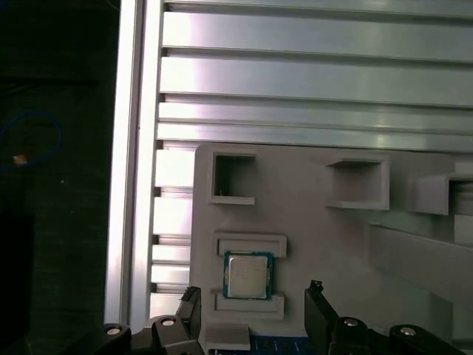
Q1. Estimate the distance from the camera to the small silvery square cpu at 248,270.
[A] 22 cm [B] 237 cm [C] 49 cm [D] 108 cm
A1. [A]

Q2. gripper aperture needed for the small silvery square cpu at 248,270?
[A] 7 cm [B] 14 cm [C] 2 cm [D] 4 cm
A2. [D]

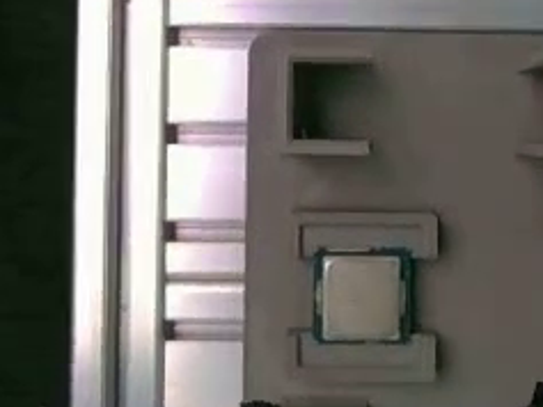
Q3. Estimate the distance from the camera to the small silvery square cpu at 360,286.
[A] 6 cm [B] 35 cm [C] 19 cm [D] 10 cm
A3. [B]

